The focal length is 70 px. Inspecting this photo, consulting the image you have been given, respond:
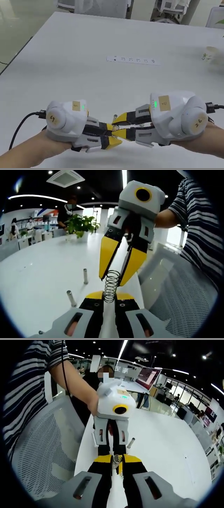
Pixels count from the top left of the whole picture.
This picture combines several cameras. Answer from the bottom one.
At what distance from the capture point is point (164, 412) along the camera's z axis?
8.990 ft

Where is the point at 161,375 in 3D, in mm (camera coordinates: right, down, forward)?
(3552, -3616, 3942)

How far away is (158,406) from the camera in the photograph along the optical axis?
315.5 centimetres

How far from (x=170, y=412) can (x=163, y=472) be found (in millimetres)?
3857

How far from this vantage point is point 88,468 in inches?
7.87

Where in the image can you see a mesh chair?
[45,441]

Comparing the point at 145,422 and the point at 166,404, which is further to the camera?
the point at 166,404

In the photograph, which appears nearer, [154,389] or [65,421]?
[65,421]

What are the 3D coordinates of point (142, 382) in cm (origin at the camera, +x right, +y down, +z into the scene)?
(27.4, -40.0, 61.9)

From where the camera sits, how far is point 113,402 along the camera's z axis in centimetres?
11.8

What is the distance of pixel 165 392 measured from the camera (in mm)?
3623

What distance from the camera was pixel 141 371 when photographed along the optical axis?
0.667 metres

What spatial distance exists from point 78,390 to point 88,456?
0.221 metres

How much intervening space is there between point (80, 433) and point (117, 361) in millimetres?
5236

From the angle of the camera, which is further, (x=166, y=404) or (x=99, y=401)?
(x=166, y=404)

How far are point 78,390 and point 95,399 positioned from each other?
63mm

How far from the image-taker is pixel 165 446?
0.325 meters

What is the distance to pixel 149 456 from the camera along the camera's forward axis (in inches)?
10.73
